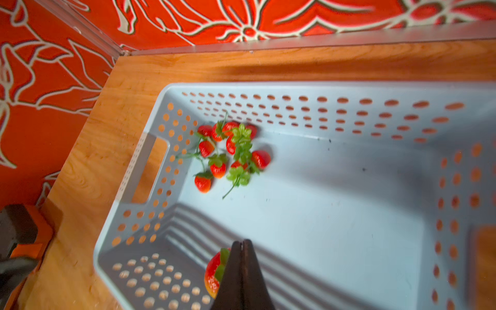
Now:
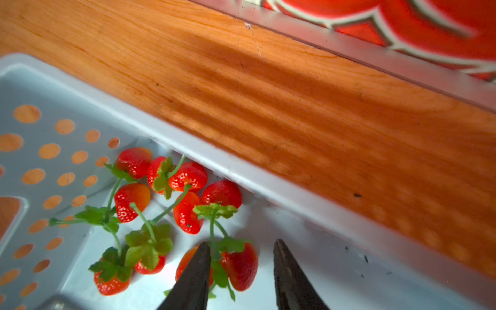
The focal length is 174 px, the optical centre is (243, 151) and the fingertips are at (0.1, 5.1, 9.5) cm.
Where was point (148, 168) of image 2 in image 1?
[211, 131]
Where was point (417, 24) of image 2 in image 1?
[342, 15]
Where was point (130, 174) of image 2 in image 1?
[204, 135]
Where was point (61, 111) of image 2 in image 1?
[179, 105]
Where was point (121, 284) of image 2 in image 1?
[207, 181]
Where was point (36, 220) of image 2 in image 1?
[171, 154]
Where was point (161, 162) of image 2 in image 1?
[216, 125]
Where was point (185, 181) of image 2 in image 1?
[228, 130]
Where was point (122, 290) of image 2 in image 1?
[207, 189]
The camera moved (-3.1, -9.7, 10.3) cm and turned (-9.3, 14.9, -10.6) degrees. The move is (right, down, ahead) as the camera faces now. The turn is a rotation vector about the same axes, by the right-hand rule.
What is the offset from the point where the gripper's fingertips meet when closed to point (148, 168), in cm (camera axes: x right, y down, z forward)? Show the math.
Same point in image 1: (211, 131)
Lens distortion: small
Corrected for the turn = (211, 131) rotated by (9.3, -14.9, 10.6) degrees = (166, 88)
Parallax in y = 88 - 168 = -80 px
Pixels from centre = 88 - 151 = -63 px
Depth = (focal length · move down - pixels from centre · move ahead) / parallax = (174 · (-9.7) - (-63) · 10.3) / (-80) = (-1687.8 - (-648.9)) / (-80) = -1038.9 / (-80) = 13.0 cm
Right of the camera = (x - centre x) · depth / focal length = (148 - 243) · 13.0 / 174 = -7.1 cm
Down from the camera = (y - centre y) · depth / focal length = (168 - 151) · 13.0 / 174 = 1.3 cm
From the fingertips = (right, down, depth) - fingertips = (-7.1, 1.3, 13.0) - (0.1, 5.1, 9.5) = (-7.2, -3.8, 3.5) cm
If I closed now, would that point be between the fingertips? no
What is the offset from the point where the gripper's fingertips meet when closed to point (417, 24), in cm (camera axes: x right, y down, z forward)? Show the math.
Same point in image 1: (342, 15)
Lens distortion: small
Corrected for the turn = (342, 15) rotated by (9.3, -14.9, 10.6) degrees = (323, 3)
Parallax in x = 323 - 417 = -94 px
Pixels from centre = 323 - 243 = 80 px
Depth = (focal length · move right - pixels from centre · move ahead) / parallax = (174 · (-3.1) - 80 · 10.3) / (-94) = (-539.4 - 824) / (-94) = -1363.4 / (-94) = 14.5 cm
Right of the camera ≈ 14.6 cm
Down from the camera ≈ -9.9 cm
From the fingertips = (right, down, depth) - fingertips = (14.6, -9.9, 14.5) - (0.1, 5.1, 9.5) = (14.5, -15.0, 5.0) cm
If I closed now, would that point be between the fingertips? no
